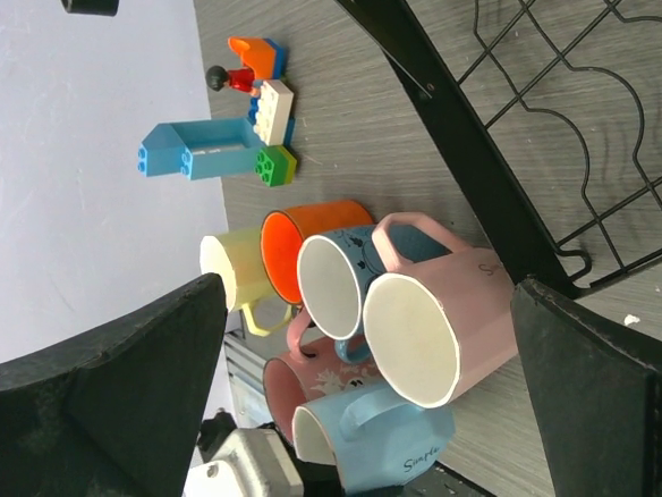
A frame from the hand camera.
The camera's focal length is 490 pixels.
Prompt: From the camera's view, which way should the gripper move to reach the yellow mug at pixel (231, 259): right or left?
1: left
2: right
Response: 1

Prompt: From the camera's view, which side of the pink cup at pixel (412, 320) should I push, right or left, to slide it toward the yellow mug?
1: right
2: left
Response: 1

Prompt: Moving the pink cup and the yellow mug only sideways so that one eclipses the other as seen from the camera, which gets eclipsed, the pink cup or the yellow mug?
1: the pink cup
2: the yellow mug
Response: 2

